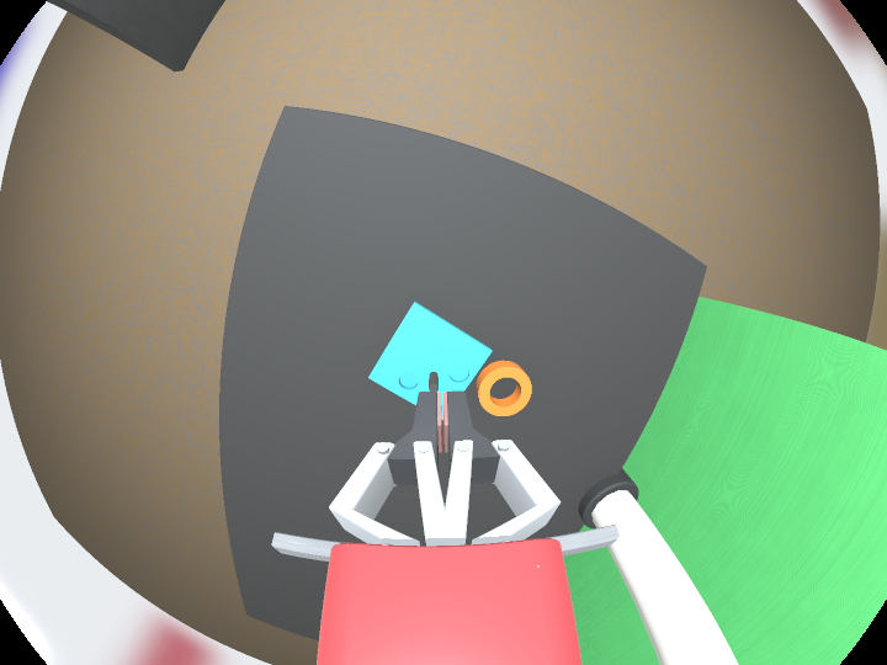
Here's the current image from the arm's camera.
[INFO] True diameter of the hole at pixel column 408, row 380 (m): 0.02 meters
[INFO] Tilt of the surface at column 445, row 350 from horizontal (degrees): 0 deg
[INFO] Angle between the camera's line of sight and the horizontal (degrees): 77 deg
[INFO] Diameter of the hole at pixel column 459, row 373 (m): 0.02 meters
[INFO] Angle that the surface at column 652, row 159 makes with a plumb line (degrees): 90 deg
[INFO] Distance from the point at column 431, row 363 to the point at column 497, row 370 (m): 0.06 meters
